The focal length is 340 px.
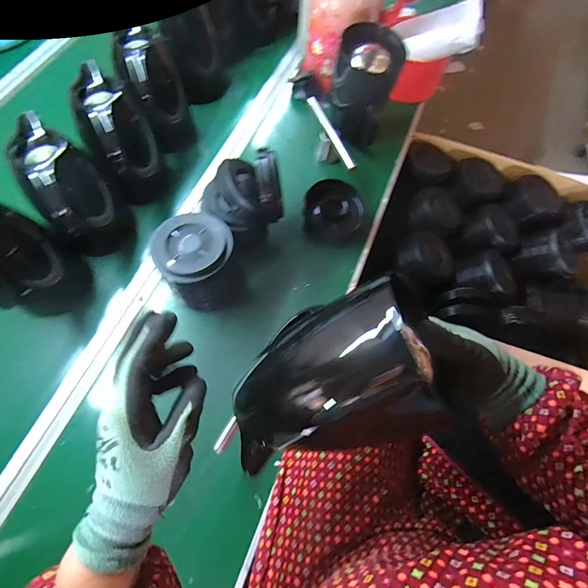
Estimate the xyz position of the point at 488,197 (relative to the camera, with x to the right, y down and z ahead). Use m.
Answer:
(0.472, -0.234, 0.819)

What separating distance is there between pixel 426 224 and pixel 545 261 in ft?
0.90

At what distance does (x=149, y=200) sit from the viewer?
666mm

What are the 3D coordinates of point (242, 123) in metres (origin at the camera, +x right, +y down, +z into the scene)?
(-0.122, -0.405, 0.801)

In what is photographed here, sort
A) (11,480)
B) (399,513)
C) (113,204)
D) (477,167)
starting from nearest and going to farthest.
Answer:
1. (399,513)
2. (11,480)
3. (113,204)
4. (477,167)

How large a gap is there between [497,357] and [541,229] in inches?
25.19

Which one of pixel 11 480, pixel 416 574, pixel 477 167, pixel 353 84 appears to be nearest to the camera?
pixel 416 574

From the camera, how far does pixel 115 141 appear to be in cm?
52.5

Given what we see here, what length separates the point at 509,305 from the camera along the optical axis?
0.73 meters

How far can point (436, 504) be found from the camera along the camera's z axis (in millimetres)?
440

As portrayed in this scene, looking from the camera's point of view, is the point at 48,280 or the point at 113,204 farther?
the point at 113,204

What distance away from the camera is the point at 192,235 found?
1.728 ft

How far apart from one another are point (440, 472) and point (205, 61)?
902mm

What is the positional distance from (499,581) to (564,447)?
0.435 feet

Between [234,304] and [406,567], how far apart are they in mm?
450

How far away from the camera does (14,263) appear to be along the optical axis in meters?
0.49

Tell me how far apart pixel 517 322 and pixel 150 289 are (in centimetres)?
74.4

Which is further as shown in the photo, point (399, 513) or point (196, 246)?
point (196, 246)

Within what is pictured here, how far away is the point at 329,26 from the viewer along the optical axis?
0.73m

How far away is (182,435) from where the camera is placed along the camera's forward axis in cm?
26.2

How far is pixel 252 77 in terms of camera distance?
858 millimetres

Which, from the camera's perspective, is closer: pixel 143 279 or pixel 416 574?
pixel 416 574

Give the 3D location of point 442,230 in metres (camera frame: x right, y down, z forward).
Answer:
(0.336, -0.144, 0.762)
